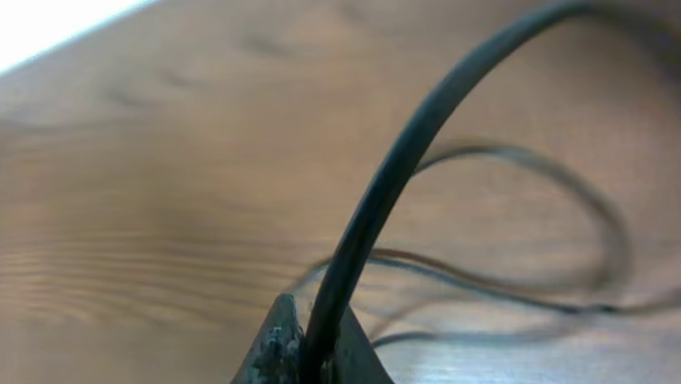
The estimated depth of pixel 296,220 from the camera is 352mm.
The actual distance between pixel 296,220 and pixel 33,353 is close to 375mm.
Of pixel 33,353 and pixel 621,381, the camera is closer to pixel 621,381.
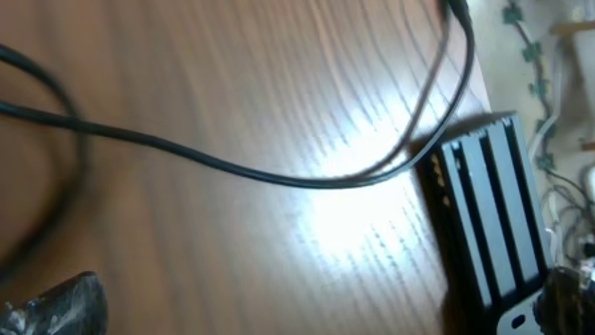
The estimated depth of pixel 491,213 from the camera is 242mm.
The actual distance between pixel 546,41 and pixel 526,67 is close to 111mm.
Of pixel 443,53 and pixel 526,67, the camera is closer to pixel 443,53.
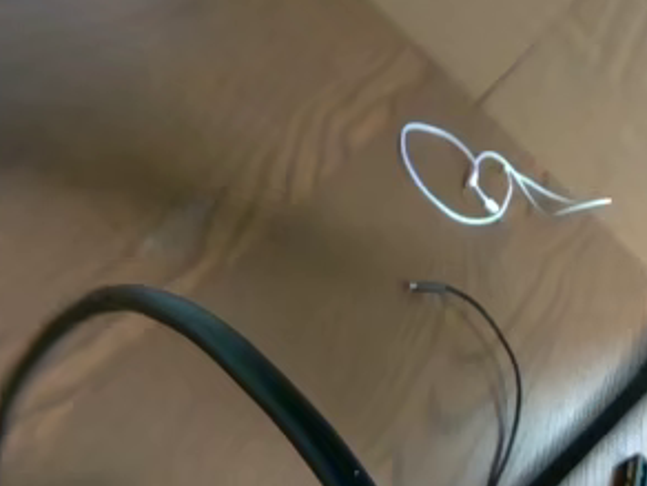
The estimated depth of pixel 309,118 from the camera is 702mm.
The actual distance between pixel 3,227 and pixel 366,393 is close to 260mm.
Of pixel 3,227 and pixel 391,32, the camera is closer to pixel 3,227.
